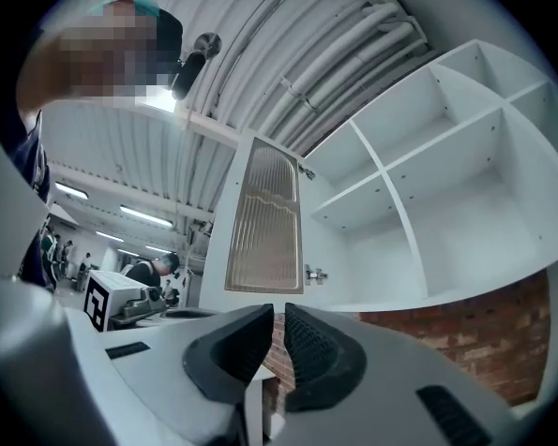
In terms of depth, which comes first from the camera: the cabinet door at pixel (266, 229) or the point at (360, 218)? cabinet door at pixel (266, 229)
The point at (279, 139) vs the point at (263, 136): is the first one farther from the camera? Yep.
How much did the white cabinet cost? I can't tell from the photo.
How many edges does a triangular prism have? A triangular prism has nine edges.
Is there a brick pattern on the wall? Yes, at the lower right.
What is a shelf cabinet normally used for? It is used for storing and organizing things.
